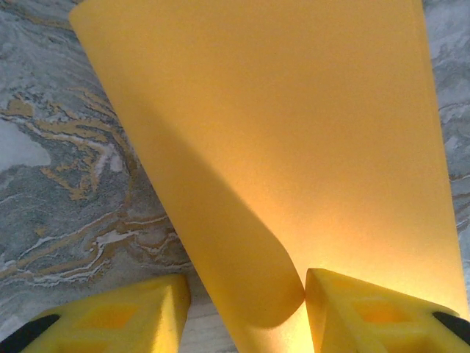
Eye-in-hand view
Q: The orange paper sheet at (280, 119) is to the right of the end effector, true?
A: yep
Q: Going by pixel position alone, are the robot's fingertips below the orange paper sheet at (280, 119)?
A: Yep.
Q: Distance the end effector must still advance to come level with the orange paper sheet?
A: 0.6 inches in the pointing direction.
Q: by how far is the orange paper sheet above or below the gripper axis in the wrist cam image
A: Roughly 2.0 inches up.
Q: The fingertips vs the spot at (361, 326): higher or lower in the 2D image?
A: In the 2D image, the fingertips appear higher than the spot at (361, 326).
